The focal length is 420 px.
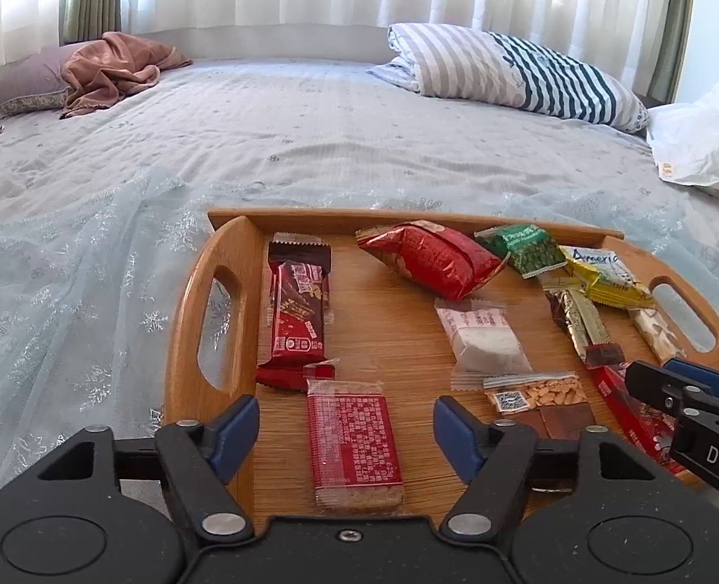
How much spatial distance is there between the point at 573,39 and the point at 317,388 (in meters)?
1.784

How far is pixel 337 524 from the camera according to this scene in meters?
0.060

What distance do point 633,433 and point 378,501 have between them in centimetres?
14.3

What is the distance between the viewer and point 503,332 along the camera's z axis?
0.705 feet

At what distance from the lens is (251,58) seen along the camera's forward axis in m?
1.331

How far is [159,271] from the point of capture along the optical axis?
25.6 cm

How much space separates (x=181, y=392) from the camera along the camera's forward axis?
149mm

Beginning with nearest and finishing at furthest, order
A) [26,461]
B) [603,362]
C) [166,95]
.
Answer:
[26,461], [603,362], [166,95]

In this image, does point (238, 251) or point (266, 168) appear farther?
point (266, 168)

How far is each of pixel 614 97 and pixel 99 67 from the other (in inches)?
58.93

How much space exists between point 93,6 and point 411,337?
5.044 ft

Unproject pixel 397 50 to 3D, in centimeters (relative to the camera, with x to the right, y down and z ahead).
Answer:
(11.7, -72.0, 110.0)

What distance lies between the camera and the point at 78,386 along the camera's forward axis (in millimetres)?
175

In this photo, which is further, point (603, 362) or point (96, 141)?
point (96, 141)

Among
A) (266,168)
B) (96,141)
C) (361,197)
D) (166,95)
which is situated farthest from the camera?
(166,95)

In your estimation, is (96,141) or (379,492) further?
(96,141)

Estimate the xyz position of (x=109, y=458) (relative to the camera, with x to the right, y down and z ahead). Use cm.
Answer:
(-5.3, 3.5, 7.3)

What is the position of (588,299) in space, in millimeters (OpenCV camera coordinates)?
(158, 5, 260)

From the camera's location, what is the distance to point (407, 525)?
60mm

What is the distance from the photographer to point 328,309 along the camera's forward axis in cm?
24.5

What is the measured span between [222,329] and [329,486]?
4.24 inches

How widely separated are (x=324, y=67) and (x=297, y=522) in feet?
4.470

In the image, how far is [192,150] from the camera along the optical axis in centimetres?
47.2
